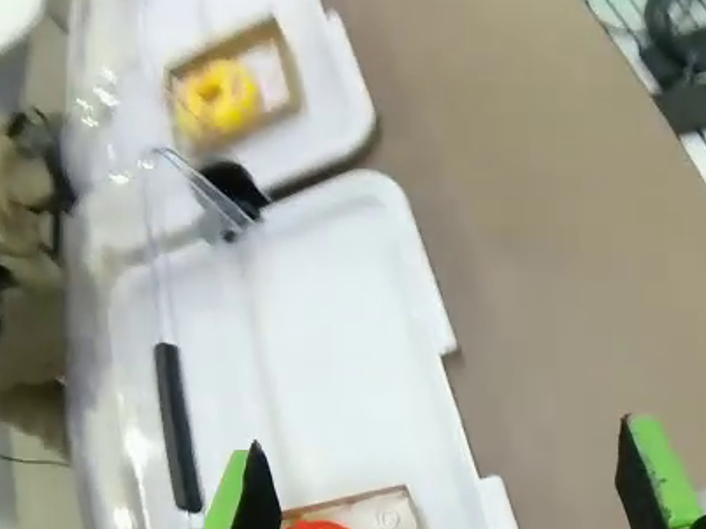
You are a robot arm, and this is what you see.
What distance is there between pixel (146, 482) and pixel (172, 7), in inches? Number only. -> 25.8
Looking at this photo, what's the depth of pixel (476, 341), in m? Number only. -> 0.486
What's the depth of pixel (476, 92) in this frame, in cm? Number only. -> 58.0
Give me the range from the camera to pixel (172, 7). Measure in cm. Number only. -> 77.2
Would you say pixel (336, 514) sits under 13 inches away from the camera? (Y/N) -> N
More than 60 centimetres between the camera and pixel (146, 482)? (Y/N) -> N
